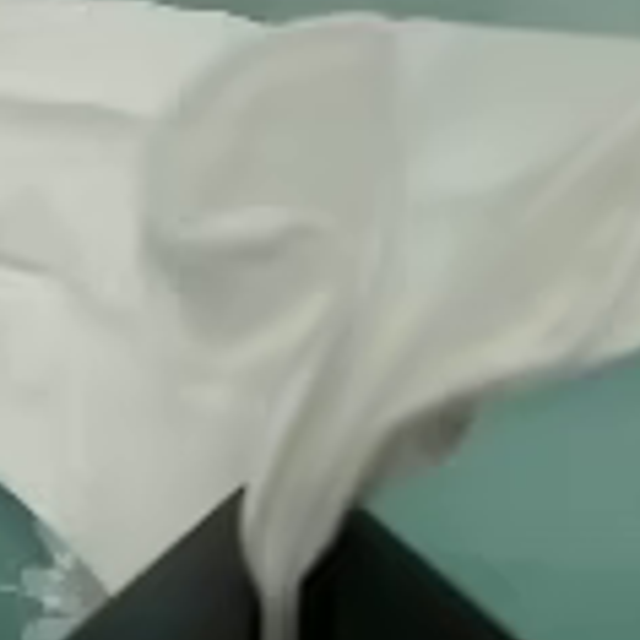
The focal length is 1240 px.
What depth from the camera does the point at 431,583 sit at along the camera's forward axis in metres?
0.156

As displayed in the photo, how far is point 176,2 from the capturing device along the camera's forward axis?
408mm

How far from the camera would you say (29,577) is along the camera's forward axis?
1.477 feet

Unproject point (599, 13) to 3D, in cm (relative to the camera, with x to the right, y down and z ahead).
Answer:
(7.7, -8.5, 34.3)

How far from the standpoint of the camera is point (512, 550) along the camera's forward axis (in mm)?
368

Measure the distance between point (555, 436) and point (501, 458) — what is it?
18 millimetres

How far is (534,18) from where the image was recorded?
1.155 feet

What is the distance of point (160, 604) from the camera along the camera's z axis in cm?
14.5

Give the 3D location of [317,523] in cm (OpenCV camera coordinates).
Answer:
(0.0, 2.9, 17.7)

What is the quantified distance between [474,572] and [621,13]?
16.6cm

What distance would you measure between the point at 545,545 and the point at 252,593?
0.730 ft

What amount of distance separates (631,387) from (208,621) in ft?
0.757

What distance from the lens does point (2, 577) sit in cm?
45.7

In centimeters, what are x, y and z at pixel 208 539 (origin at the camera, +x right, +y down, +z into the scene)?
(-1.5, 3.0, 16.8)

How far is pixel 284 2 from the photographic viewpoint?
1.275ft

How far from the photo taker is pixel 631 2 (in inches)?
13.35
